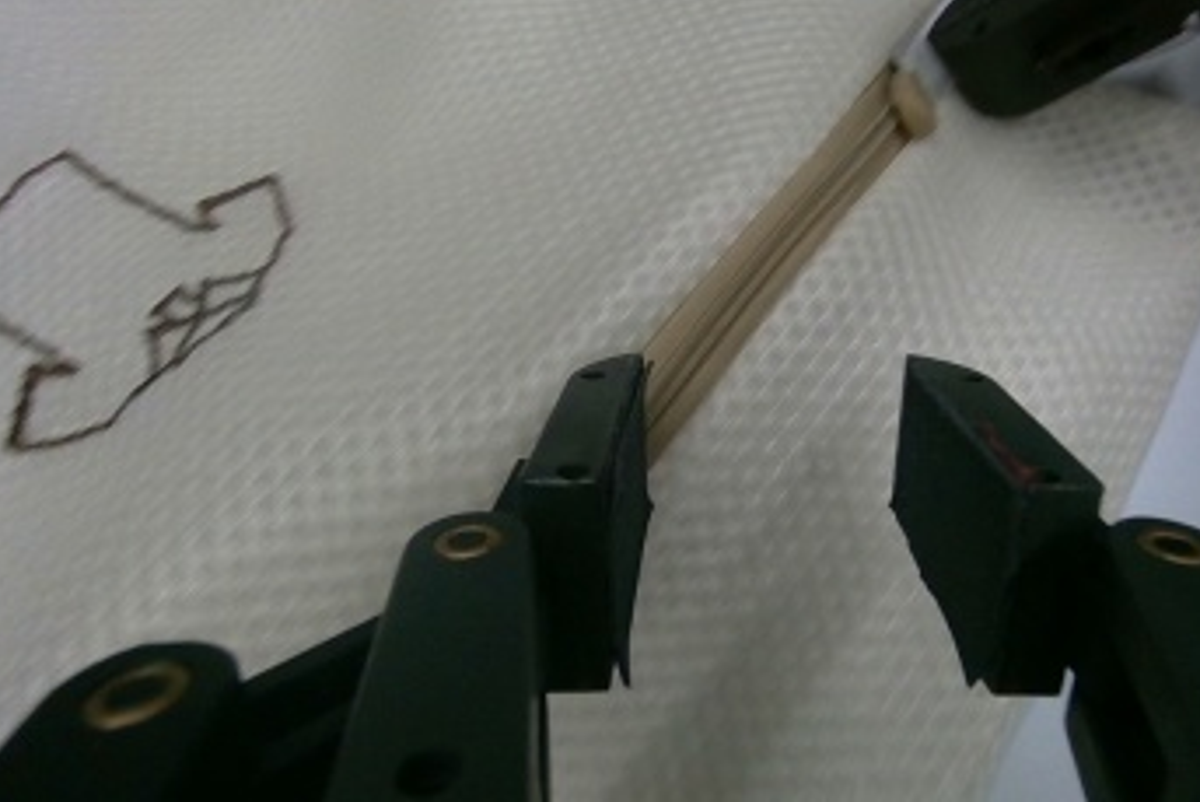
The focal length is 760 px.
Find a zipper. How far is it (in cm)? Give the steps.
Pixel: (781, 253)
Edge pixels: (743, 228), (796, 273)
Span in pixels = √((796 − 743)² + (273 − 228)²) = 70 px
True span ≈ 1.3 cm
Distance = focal length × true span ÷ span in pixels = 760 × 1.3 ÷ 70 = 14.1 cm
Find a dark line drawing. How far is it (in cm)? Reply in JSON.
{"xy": [152, 278], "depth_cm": 14.7}
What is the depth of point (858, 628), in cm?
10.6
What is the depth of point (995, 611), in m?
0.07
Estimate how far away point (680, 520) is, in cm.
10.4
